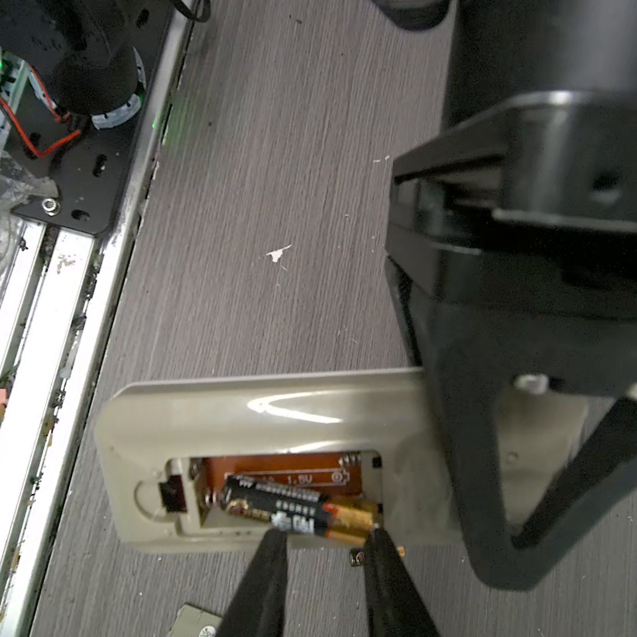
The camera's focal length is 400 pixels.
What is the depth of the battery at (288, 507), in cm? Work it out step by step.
Physical size ≈ 4.1 cm
Opposite edges: (219, 494), (374, 525)
Size in pixels = √((374 - 219)² + (525 - 494)²) = 158 px
Distance = focal length · physical size / size in pixels = 400 · 4.1 / 158 = 10.4 cm
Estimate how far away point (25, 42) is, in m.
0.185
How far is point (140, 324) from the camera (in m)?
0.283
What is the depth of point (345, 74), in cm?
35.2
